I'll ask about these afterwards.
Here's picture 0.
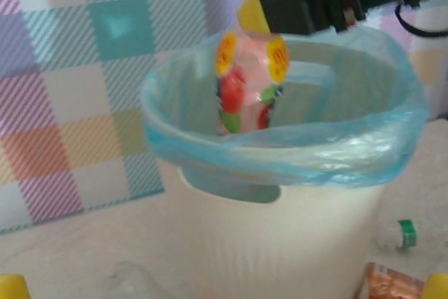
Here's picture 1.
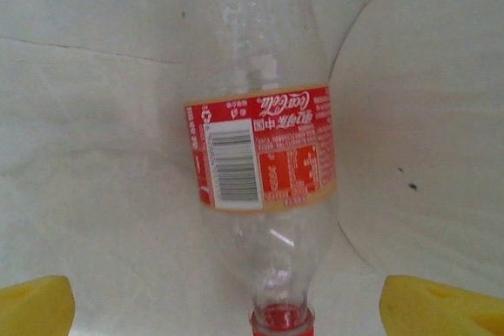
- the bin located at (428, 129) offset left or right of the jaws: right 8 cm
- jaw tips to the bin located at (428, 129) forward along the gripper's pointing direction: 6 cm
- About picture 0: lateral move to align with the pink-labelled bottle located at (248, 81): right 2 cm
